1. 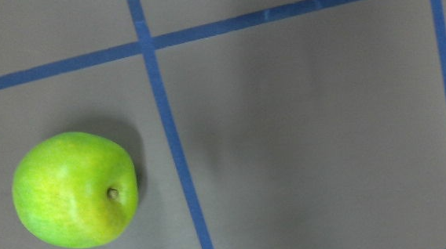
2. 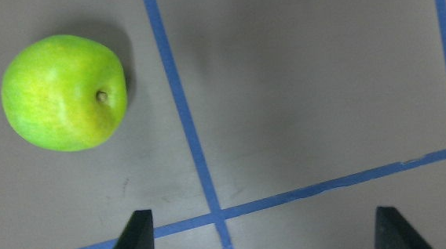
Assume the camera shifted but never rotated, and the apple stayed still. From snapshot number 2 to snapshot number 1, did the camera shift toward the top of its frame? Yes
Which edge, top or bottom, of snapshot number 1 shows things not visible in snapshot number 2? Top
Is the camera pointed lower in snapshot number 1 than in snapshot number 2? No
